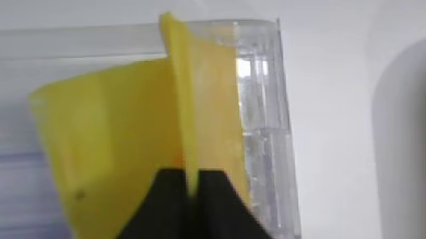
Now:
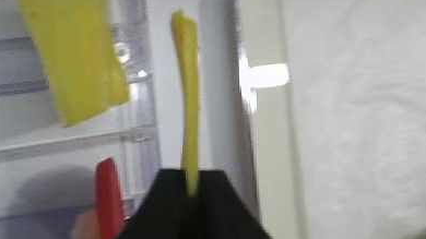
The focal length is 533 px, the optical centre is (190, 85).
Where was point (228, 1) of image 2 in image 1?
out of view
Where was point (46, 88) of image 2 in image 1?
hidden
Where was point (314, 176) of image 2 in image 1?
out of view
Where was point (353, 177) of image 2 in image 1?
out of view
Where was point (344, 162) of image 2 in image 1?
out of view
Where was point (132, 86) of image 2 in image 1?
hidden
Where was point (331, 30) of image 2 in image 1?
out of view
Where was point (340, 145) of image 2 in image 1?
out of view
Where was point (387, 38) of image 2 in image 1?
out of view
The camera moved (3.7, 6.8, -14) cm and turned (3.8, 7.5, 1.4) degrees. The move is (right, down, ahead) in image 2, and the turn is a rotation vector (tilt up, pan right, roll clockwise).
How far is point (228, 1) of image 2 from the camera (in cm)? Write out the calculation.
Match in image 1: out of view, so can't triangulate
Depth ≈ 34.7 cm
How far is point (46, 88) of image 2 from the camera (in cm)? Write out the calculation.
Match in image 1: hidden, so can't triangulate
Depth ≈ 33.9 cm
